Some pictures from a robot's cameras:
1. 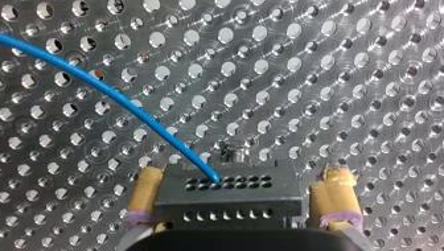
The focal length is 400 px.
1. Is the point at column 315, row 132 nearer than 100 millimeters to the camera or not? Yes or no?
No.
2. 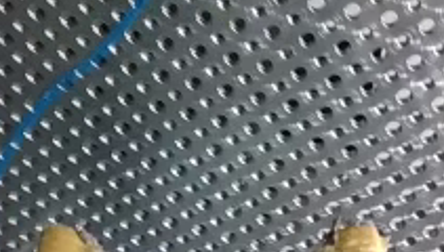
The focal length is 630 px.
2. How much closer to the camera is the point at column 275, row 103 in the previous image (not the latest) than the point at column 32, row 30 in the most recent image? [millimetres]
138
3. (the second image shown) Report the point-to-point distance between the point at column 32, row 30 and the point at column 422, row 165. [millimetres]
247
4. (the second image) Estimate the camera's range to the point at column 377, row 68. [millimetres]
359
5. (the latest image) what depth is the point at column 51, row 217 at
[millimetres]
435
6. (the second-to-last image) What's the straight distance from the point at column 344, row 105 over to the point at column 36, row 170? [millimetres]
205
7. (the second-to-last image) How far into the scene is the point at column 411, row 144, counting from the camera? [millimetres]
255
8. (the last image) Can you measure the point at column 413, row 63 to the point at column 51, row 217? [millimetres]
257
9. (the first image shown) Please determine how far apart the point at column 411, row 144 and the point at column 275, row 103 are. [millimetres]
95
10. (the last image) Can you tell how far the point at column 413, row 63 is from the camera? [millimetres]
358
